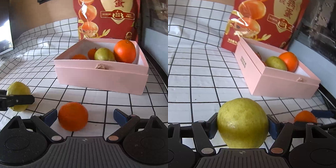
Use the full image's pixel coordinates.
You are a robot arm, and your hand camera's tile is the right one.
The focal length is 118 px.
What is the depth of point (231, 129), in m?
0.10
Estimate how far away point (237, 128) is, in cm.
10.2
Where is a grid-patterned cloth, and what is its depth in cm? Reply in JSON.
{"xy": [170, 63], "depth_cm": 24.0}
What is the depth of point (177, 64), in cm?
24.4
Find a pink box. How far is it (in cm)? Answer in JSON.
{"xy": [281, 85], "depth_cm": 23.7}
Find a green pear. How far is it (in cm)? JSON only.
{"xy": [242, 122], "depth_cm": 10.3}
